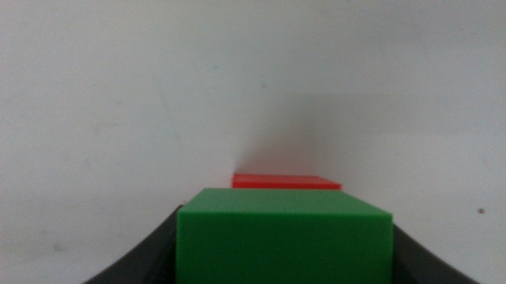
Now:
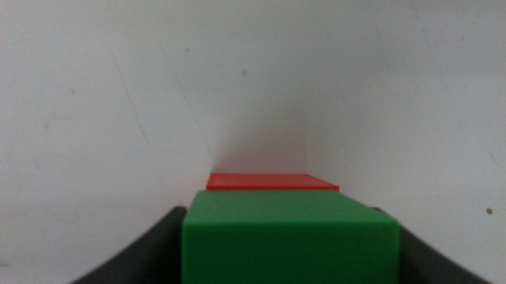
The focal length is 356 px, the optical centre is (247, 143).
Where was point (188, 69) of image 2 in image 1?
[216, 84]
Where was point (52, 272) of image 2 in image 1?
[99, 255]
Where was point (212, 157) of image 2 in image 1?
[235, 159]
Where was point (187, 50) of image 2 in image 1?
[215, 68]
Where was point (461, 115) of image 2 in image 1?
[455, 125]
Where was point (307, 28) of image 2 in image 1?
[318, 49]
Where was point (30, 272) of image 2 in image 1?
[81, 255]
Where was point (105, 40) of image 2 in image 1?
[147, 60]
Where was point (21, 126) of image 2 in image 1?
[76, 132]
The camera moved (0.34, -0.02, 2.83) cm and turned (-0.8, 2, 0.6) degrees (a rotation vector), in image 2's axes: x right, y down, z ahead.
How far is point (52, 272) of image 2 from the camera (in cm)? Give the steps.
Same point in image 1: (99, 255)
Lens distortion: small
With the camera's turn undone = (99, 255) rotated by (0.8, -2, -0.6) degrees = (86, 253)
Parallax in x = 86 − 52 = 34 px
Pixels from centre = 86 − 247 = -161 px
Depth = (focal length × move right − pixels from centre × move ahead) / parallax = (356 × 0.34 − (-161) × 2.83) / 34 = (121.04 − (-455.63)) / 34 = 576.67 / 34 = 17.0 cm
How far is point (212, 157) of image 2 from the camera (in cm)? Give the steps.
Same point in image 1: (235, 159)
Lens distortion: small
With the camera's turn undone = (235, 159) rotated by (0.8, -2, -0.6) degrees = (223, 154)
Parallax in x = 223 − 212 = 11 px
Pixels from centre = 223 − 247 = -24 px
Depth = (focal length × move right − pixels from centre × move ahead) / parallax = (356 × 0.34 − (-24) × 2.83) / 11 = (121.04 − (-67.92)) / 11 = 188.96 / 11 = 17.2 cm
